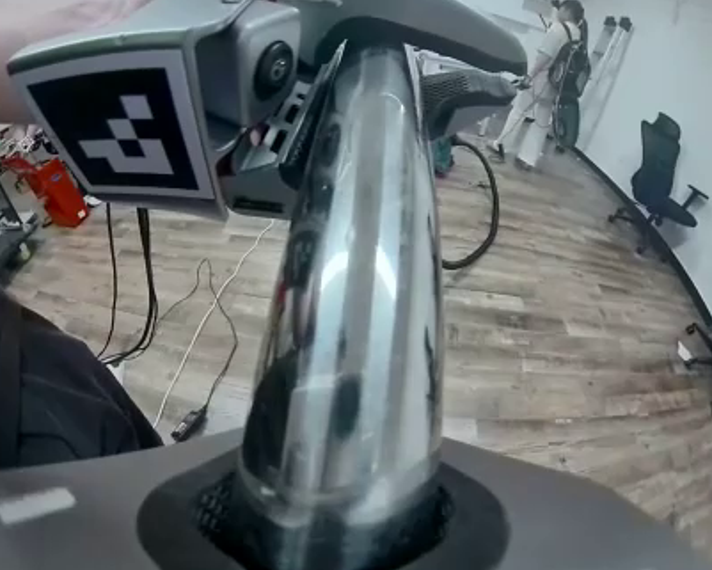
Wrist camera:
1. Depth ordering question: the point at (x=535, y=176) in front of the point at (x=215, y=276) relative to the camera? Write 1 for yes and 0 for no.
0
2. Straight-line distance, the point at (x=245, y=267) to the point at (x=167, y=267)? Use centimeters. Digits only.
43.9
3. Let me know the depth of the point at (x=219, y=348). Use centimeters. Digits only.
94.8
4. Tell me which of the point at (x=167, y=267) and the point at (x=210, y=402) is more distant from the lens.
point at (x=167, y=267)
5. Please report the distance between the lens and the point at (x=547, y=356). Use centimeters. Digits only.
104.7
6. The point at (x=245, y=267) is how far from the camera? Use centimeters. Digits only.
122.9
